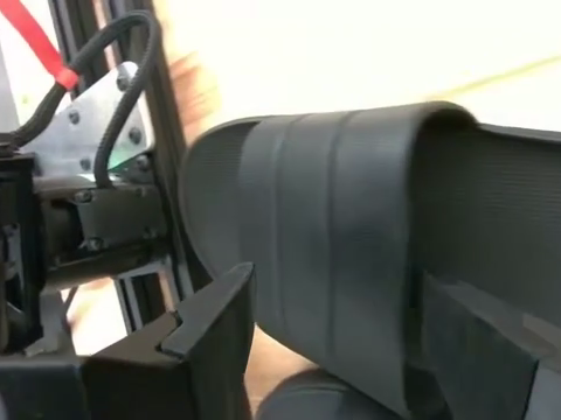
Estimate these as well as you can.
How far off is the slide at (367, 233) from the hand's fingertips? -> 1.6 centimetres
